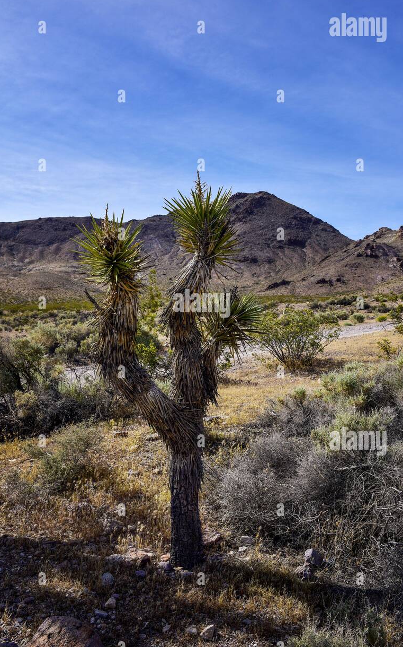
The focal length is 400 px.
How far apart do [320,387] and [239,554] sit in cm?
695

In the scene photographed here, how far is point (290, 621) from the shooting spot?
4.01 metres

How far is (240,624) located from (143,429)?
605 centimetres

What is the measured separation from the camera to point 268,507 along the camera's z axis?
5730 millimetres

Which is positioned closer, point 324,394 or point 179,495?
point 179,495

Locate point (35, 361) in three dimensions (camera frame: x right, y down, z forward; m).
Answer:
(-4.90, 1.13, 11.69)

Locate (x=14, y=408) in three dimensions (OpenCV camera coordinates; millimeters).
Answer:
(-4870, 2199, 10326)

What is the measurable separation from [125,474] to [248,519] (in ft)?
8.40

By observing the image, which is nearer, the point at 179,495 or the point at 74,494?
the point at 179,495

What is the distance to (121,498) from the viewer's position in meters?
6.48

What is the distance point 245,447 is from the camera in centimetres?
829

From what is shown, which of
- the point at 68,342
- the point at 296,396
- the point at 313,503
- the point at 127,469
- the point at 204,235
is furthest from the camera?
the point at 68,342

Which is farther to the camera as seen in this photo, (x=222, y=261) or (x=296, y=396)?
(x=296, y=396)

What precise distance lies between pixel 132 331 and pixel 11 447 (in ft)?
18.9

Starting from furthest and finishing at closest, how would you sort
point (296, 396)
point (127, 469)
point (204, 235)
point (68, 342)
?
point (68, 342), point (296, 396), point (127, 469), point (204, 235)

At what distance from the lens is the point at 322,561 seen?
4.89 meters

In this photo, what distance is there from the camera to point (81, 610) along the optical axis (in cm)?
403

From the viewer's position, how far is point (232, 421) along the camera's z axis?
9.46 metres

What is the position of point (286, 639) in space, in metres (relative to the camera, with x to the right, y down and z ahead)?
(0.81, 3.03, 3.78)

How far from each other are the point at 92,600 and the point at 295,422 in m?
5.22

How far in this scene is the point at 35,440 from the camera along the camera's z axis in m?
9.20

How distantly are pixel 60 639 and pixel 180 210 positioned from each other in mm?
4300

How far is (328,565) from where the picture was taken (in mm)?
4863
